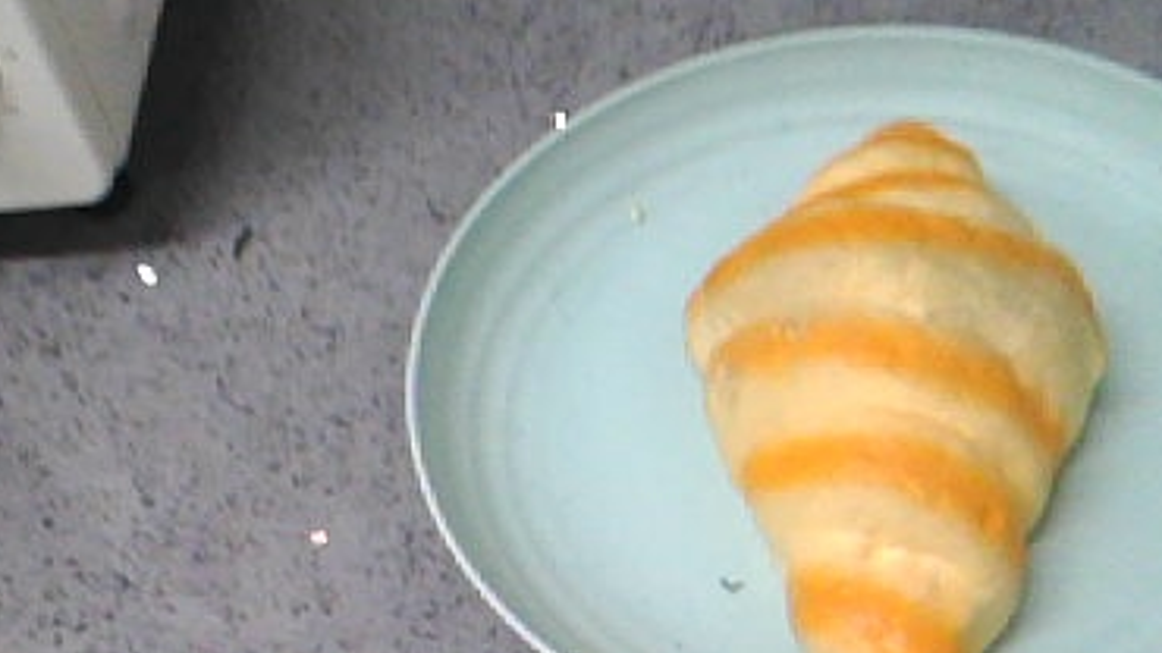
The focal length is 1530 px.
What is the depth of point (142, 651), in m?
0.347
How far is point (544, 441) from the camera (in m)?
0.356
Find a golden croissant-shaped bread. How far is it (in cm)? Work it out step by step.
Position in the image: (902, 350)
Edge pixels: (748, 500), (1103, 355)
Span in pixels = sqrt((1103 - 748)^2 + (500 - 355)^2) = 383 px
Physical span ≈ 7.9 cm
Distance = focal length * physical span / span in pixels = 1530 * 7.9 / 383 = 31.6 cm
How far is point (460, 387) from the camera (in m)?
0.353
